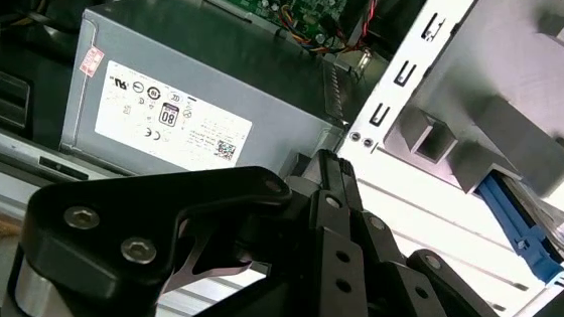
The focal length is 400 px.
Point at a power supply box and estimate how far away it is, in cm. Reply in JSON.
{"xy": [182, 87], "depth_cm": 20.2}
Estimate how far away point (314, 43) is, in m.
0.317
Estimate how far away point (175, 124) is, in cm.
21.3
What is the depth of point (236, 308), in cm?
7.6
